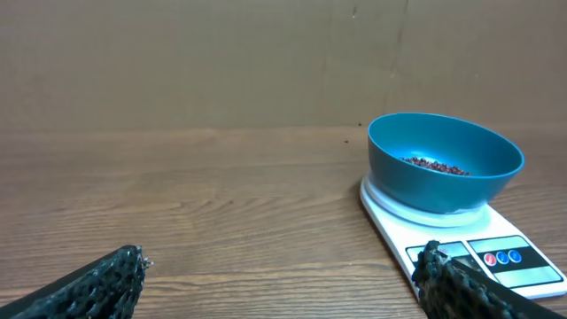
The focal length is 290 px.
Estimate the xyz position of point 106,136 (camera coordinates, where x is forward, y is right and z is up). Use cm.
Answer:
(56.4, -35.1, 4.8)

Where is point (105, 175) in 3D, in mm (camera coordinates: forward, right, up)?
(444, -278, -23)

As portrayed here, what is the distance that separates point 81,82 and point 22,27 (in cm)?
11.2

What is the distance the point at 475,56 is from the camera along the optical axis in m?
0.599

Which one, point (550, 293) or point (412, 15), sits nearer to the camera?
point (550, 293)

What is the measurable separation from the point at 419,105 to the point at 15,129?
2.738ft

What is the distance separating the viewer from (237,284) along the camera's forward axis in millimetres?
281

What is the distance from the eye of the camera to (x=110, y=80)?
0.538m

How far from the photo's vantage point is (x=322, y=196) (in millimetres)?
411

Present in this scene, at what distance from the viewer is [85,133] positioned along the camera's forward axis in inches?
22.58

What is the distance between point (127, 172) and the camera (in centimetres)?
45.3

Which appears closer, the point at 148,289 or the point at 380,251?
the point at 148,289

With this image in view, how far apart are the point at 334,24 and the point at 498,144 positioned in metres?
0.346

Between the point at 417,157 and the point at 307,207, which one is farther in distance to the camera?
the point at 417,157

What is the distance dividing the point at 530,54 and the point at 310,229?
64.0 centimetres

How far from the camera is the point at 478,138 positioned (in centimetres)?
37.6

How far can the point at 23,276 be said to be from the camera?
28.4cm

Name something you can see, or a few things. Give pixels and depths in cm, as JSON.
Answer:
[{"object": "bowl", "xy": [443, 181], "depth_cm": 27.9}]
